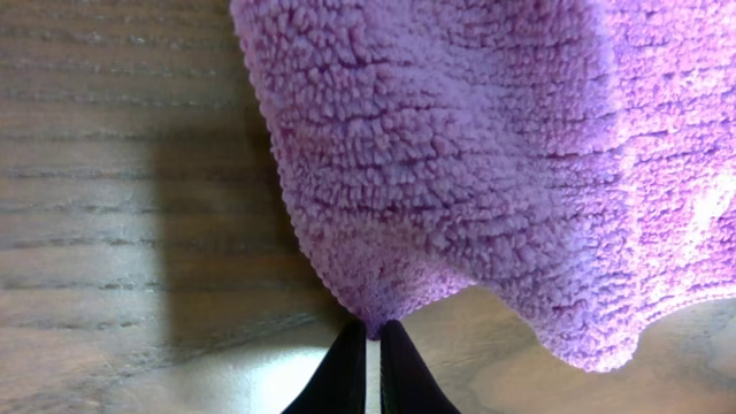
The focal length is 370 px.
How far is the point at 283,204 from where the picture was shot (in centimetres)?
8.6

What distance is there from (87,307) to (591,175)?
121 millimetres

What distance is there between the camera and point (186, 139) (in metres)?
0.077

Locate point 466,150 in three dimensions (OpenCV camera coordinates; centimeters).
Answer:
(2.1, -1.3, 8.1)

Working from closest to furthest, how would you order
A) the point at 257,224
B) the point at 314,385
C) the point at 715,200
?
the point at 314,385, the point at 257,224, the point at 715,200

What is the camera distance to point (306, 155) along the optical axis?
0.079 meters

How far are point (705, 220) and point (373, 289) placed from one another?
100 millimetres

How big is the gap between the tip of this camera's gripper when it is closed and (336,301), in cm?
1.2

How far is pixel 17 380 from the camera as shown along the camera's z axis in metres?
0.083

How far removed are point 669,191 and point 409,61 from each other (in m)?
0.083

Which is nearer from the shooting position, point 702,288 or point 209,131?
point 209,131

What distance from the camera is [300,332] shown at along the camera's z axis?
9.6cm

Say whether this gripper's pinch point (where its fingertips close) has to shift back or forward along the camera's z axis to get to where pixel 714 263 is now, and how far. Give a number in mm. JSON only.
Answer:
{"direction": "forward", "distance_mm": 19}

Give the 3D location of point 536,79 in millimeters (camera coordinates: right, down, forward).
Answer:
(38, -29, 84)

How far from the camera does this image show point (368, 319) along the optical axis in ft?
0.306

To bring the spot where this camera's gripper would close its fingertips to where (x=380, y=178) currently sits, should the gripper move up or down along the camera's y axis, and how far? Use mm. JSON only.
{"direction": "up", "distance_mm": 40}

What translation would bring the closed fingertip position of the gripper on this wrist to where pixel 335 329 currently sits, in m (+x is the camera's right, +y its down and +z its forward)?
(-0.008, -0.002, 0.003)

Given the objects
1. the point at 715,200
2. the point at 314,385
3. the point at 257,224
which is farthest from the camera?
the point at 715,200

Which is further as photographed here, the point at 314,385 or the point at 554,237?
the point at 554,237

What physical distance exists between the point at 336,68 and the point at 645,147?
83mm

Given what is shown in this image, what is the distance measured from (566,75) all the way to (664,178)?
4.4 cm

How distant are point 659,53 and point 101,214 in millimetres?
134

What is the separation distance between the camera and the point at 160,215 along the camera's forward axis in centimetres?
8.0

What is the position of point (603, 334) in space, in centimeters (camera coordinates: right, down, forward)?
(6.1, 3.3, 9.7)

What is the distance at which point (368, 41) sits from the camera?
73 millimetres

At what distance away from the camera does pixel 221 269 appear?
86 mm

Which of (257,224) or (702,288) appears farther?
(702,288)
